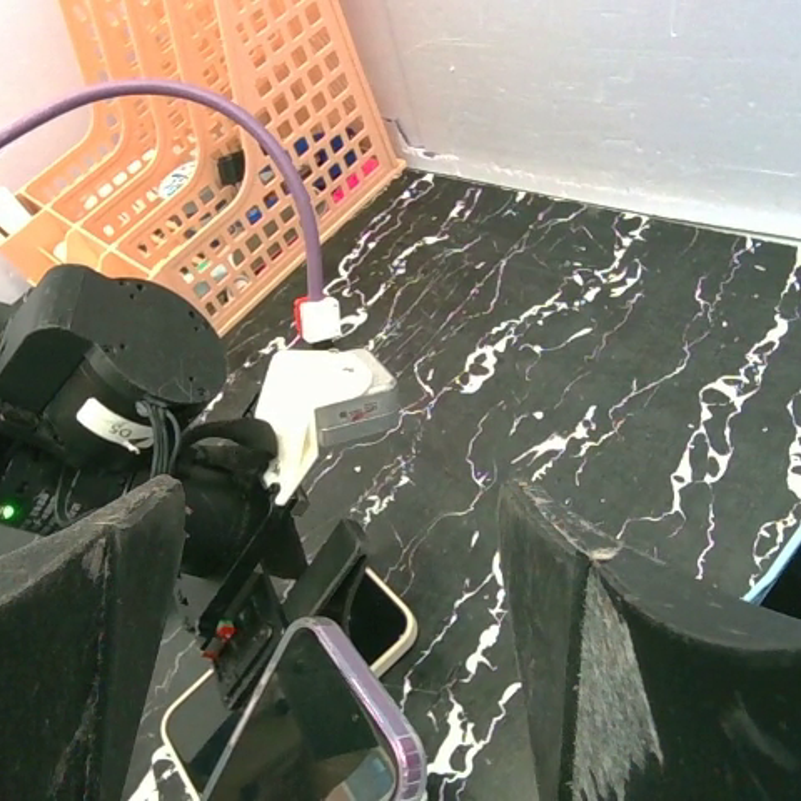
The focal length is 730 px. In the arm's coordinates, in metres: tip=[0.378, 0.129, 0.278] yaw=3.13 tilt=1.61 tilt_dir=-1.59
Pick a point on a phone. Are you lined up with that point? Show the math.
Phone: at (322, 746)
Where the gripper would land if lowered vertically: below the image
Gap right in the image ≈ -0.054 m
Gap up in the image ≈ -0.009 m (as if seen from straight overhead; perspective puts the point's pixel above the landing spot)
Image right, in the arm's axes = (cos(yaw), sin(yaw)) = (cos(3.13), sin(3.13)) = (-1.000, 0.012)
Image up, in the arm's axes = (-sin(yaw), cos(yaw)) = (-0.012, -1.000)
Move = gap right × image right + gap up × image up = -0.054 × (-1.000, 0.012) + (-0.009) × (-0.012, -1.000) = (0.054, 0.008) m
Goal = tip + move = (0.378, 0.129) + (0.054, 0.008) = (0.432, 0.137) m
Distance to move = √(0.054² + 0.008²) = 0.055 m
Lined up (within 0.02 m)? 0.055 ≥ 0.02, so no
